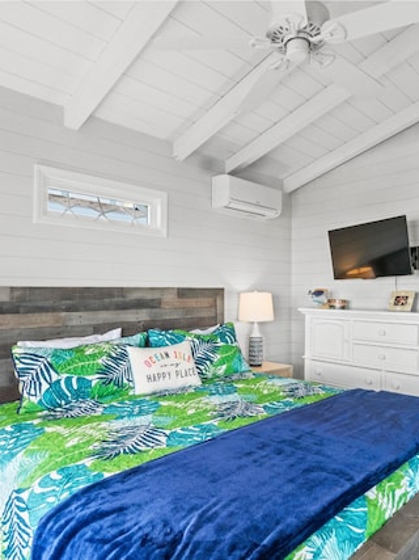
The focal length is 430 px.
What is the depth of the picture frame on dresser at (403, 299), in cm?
397.7
